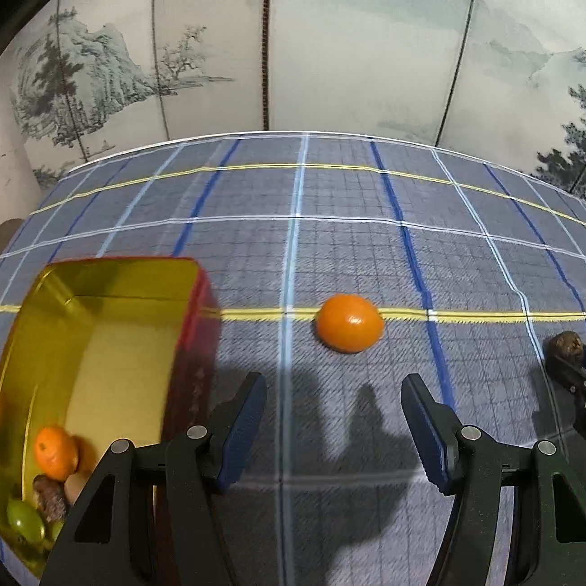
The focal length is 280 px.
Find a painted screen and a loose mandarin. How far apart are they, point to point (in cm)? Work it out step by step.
Painted screen: at (354, 67), depth ~ 50.4 cm
Loose mandarin: at (349, 322), depth ~ 15.6 cm
Offset in the image plane ~ 60.7 cm
Depth offset = 50.4 - 15.6 = 34.8 cm
Distance = sqrt(offset in the image plane**2 + depth offset**2) = sqrt(60.7**2 + 34.8**2) = 70.0 cm
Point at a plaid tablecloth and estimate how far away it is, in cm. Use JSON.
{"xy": [331, 235], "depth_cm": 23.8}
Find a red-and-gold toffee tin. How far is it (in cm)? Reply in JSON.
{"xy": [105, 352], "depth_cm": 15.3}
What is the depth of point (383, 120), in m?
0.63
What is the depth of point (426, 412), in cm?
8.5
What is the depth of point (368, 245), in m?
0.23
